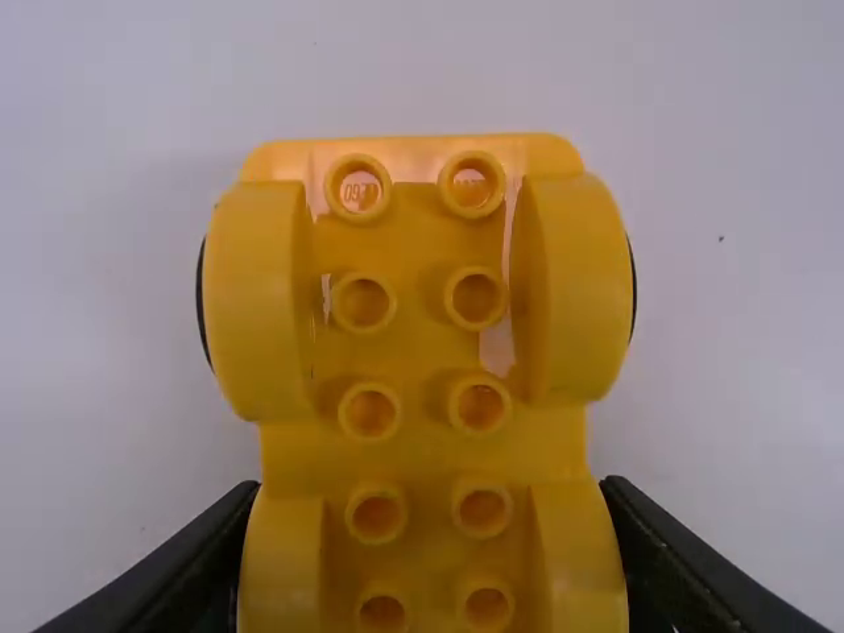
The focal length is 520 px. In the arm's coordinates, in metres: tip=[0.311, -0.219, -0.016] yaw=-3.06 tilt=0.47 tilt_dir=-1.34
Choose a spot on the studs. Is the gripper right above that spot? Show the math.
Studs: at (371, 413)
Where the gripper would land: (435, 508)
Error right in the picture ≈ -0.008 m
Error up in the picture ≈ 0.021 m
Picture right, in the arm's axes = (cos(yaw), sin(yaw)) = (cos(-3.06), sin(-3.06)) = (-0.997, -0.082)
Picture up, in the arm's axes = (-sin(yaw), cos(yaw)) = (0.082, -0.997)
Move = error right × picture right + error up × picture up = -0.008 × (-0.997, -0.082) + 0.021 × (0.082, -0.997) = (0.010, -0.020) m
New position = tip + move = (0.311, -0.219) + (0.010, -0.020) = (0.321, -0.239) m
Distance to move = √(0.010² + (-0.020)²) = 0.022 m
Lined up (within 0.02 m)? 0.022 ≥ 0.02, so no
